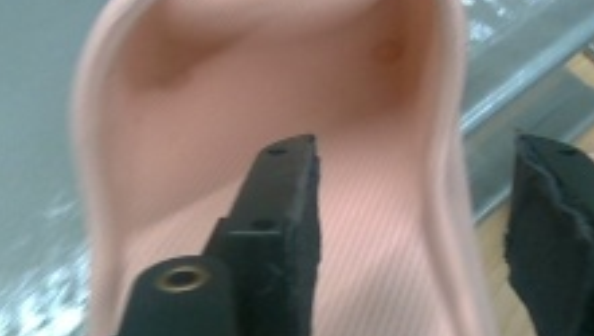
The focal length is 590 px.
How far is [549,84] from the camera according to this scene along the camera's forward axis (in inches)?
16.87

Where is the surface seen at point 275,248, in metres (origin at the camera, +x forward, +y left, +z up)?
(0.081, 0.003, -0.011)

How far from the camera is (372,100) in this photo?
6.75 inches

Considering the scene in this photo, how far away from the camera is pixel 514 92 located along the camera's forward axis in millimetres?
191

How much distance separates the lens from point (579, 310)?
0.079m

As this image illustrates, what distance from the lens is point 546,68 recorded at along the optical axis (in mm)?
197

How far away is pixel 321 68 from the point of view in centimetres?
17.5

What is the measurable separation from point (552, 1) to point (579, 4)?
1.0 cm

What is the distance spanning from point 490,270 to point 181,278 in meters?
0.316

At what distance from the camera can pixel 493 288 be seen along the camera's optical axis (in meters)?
0.352

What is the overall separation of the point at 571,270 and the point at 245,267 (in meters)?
0.048

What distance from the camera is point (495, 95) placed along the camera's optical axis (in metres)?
0.189

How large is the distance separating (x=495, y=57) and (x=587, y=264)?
13.8 centimetres

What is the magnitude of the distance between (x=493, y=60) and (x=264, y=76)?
0.082 metres

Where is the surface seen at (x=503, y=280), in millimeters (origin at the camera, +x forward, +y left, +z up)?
(355, -131, -72)

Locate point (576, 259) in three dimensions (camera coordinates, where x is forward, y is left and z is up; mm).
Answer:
(80, -41, -13)

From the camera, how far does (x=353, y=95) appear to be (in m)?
0.174
